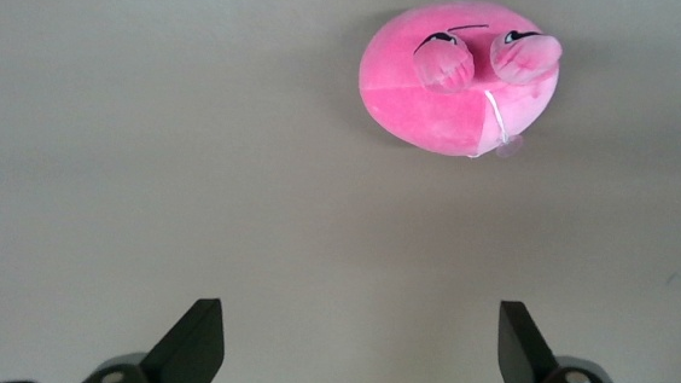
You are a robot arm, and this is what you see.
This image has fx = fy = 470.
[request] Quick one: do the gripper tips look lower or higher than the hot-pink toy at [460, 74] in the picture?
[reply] lower
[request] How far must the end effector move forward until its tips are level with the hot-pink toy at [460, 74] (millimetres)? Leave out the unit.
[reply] 178
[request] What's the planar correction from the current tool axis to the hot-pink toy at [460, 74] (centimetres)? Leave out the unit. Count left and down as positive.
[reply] -6.0, -10.2
